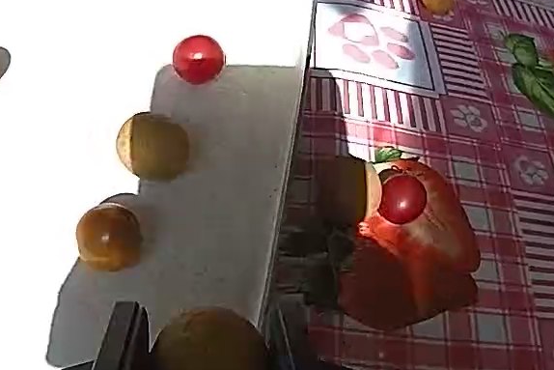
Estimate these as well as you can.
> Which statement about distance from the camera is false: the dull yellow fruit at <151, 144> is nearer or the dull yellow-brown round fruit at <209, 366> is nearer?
The dull yellow fruit is nearer
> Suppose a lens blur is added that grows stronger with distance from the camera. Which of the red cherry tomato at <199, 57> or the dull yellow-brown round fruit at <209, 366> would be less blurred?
The dull yellow-brown round fruit
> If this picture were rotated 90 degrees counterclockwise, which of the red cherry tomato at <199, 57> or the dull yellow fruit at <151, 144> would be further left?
The red cherry tomato
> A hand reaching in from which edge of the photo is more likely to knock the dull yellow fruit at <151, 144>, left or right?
Left
